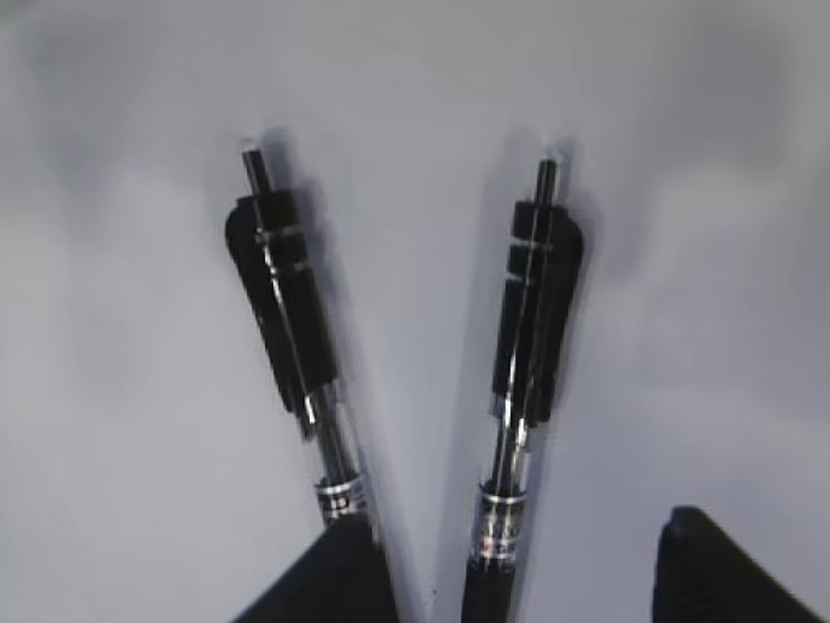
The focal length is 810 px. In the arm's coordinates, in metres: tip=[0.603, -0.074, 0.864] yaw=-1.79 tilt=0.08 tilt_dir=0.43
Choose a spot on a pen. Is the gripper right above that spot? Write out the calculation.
Pen: at (545, 251)
Spot straight below the gripper: (518, 379)
Offset right in the image ≈ 0.006 m
Offset up in the image ≈ 0.029 m
Image right, in the arm's axes = (cos(yaw), sin(yaw)) = (cos(-1.79), sin(-1.79)) = (-0.217, -0.976)
Image up, in the arm's axes = (-sin(yaw), cos(yaw)) = (0.976, -0.217)
Move = offset right · image right + offset up · image up = 0.006 · (-0.217, -0.976) + 0.029 · (0.976, -0.217) = (0.027, -0.012) m
Goal = tip + move = (0.603, -0.074) + (0.027, -0.012) = (0.630, -0.086) m
Distance to move = √(0.027² + (-0.012)²) = 0.030 m
Lined up (within 0.02 m)? 0.030 ≥ 0.02, so no
